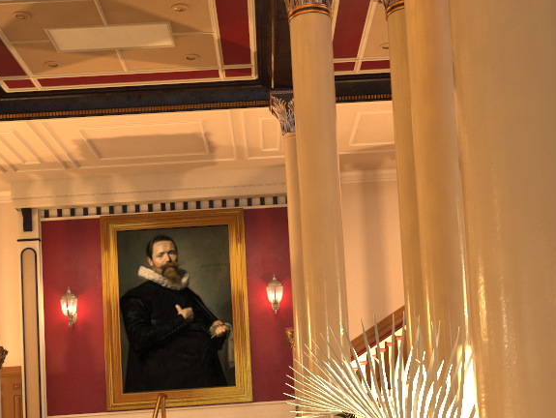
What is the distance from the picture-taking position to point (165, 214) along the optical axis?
15183 mm

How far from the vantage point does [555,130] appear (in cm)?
118

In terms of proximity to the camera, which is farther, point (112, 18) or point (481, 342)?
point (112, 18)

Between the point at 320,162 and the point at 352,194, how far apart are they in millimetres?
8643

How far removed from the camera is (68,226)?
15.2 metres

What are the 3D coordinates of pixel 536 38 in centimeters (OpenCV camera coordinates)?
(36, -23, 122)

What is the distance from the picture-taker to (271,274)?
15.0 m

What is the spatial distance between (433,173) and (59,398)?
10.3 metres

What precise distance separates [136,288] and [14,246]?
239 cm

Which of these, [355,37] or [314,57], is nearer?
[314,57]

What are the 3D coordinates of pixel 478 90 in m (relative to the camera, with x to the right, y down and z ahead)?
(0.30, -0.17, 1.29)

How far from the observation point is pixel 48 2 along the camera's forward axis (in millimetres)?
8758

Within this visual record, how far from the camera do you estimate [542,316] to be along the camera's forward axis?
114cm

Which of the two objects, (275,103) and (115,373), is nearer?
(275,103)

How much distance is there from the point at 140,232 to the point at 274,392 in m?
3.71

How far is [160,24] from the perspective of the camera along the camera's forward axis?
30.6 feet

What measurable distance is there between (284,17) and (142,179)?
22.6ft

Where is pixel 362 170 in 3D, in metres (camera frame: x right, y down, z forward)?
(1.53, -0.67, 15.59)

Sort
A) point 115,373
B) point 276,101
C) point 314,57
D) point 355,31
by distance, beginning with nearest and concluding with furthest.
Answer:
point 314,57 < point 355,31 < point 276,101 < point 115,373

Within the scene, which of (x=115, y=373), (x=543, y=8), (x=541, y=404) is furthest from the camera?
(x=115, y=373)

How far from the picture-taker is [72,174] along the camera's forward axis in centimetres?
1477

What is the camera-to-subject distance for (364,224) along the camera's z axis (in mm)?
15447

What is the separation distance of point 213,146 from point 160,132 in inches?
43.4
